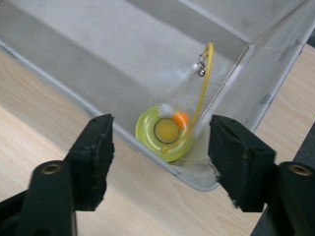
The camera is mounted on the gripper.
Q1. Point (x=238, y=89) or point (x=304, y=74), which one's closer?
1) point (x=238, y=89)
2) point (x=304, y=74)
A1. 1) point (x=238, y=89)

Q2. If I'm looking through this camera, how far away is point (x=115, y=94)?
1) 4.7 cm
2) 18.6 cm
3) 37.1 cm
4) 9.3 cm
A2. 3) 37.1 cm

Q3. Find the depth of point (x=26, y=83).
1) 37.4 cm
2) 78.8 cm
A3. 1) 37.4 cm

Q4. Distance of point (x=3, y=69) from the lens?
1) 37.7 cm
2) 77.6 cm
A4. 1) 37.7 cm

